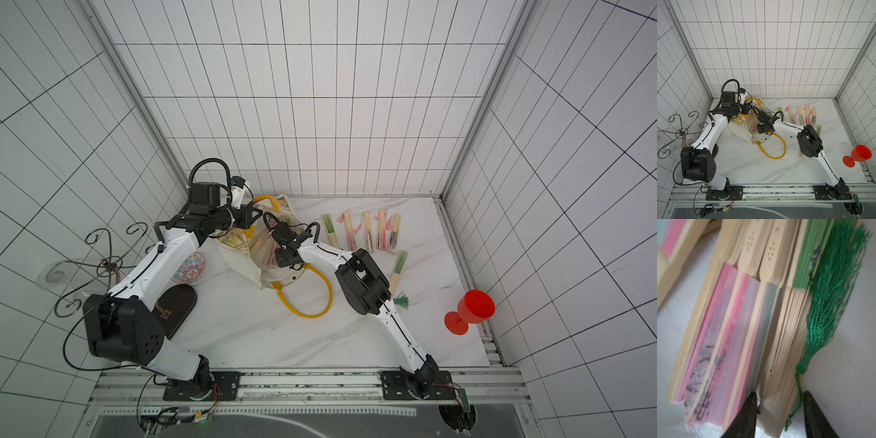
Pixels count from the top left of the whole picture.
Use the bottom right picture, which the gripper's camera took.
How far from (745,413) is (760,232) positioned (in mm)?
101

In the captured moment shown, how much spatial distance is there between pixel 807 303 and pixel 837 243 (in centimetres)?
3.8

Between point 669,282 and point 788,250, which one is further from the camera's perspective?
point 669,282

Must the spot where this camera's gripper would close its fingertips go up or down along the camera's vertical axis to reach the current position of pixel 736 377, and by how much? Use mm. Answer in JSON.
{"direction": "up", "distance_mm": 20}

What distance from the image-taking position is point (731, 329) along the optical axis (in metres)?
0.085

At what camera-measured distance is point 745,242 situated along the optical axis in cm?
7.9

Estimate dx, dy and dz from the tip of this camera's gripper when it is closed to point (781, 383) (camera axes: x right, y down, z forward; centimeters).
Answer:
(-0.1, -1.4, -0.7)

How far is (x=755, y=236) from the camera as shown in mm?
76

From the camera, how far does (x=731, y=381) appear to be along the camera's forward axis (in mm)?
89

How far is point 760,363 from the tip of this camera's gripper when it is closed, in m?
0.030

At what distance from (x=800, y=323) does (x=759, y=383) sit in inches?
2.12

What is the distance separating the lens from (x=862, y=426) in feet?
0.269

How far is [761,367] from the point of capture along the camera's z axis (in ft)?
0.314

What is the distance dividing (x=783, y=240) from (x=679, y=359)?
0.102m

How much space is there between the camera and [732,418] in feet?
0.285

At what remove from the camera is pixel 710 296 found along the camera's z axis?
0.088m

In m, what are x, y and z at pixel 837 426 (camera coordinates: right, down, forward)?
(0.054, 0.069, 0.087)

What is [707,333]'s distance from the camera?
3.64 inches

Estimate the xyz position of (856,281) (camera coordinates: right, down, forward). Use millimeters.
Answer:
(68, -34, 86)

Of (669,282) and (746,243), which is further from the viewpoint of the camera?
(669,282)

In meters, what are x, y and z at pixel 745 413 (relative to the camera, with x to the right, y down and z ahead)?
(-0.012, 0.046, 0.074)

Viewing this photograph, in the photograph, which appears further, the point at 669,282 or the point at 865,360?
the point at 669,282

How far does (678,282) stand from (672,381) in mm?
72

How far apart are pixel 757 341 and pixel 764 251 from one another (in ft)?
0.173

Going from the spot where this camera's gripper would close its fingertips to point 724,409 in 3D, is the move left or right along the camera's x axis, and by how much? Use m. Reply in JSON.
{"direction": "left", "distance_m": 0.042}
